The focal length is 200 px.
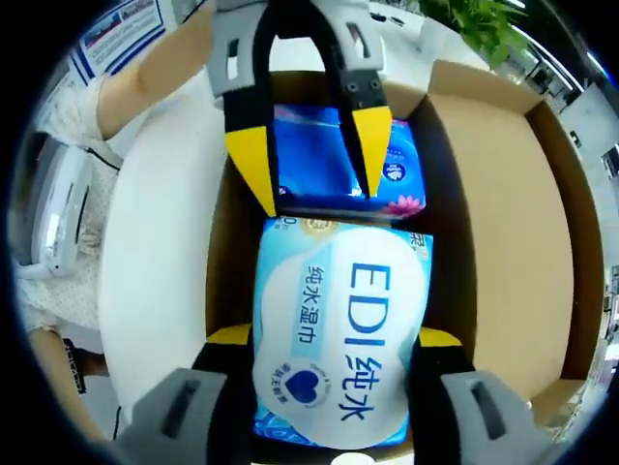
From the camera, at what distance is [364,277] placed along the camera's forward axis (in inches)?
3.37

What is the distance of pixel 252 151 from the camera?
8.8 centimetres

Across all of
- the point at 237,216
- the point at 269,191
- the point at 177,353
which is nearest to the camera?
the point at 269,191

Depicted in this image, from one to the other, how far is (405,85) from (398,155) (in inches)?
2.84

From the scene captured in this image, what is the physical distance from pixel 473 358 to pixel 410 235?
0.311 feet

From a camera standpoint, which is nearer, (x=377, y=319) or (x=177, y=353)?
(x=377, y=319)

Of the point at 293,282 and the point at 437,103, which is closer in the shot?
the point at 293,282

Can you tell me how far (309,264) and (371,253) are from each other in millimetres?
28

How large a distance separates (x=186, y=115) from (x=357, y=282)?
1.128 feet

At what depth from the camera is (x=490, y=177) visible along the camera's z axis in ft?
0.379

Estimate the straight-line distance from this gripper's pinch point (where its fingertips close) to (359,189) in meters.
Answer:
0.091

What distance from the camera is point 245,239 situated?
14.3 centimetres

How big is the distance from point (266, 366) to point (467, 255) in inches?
5.14

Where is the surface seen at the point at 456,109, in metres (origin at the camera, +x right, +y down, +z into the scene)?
(0.119, -0.116, 0.132)

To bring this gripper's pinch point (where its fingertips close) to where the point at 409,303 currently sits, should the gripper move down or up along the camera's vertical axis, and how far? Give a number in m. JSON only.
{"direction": "up", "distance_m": 0.025}

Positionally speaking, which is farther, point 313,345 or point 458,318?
point 458,318

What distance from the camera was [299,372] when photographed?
0.233ft

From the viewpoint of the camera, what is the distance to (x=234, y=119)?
0.260 feet

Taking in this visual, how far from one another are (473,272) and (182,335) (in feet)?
0.865

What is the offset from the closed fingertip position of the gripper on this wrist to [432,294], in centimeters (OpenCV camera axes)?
(7.2, -1.0, 1.3)

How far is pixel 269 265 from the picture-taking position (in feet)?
0.291

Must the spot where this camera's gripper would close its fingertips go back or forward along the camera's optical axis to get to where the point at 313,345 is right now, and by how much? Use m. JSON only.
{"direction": "back", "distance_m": 0.052}

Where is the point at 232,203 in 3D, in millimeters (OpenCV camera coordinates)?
(-59, -20, 117)

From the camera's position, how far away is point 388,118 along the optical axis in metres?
0.091

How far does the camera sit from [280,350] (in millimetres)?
74

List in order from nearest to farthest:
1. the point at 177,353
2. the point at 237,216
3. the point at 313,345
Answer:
1. the point at 313,345
2. the point at 237,216
3. the point at 177,353

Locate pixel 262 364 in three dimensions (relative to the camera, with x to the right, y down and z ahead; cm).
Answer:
(-2.8, 5.5, 7.1)
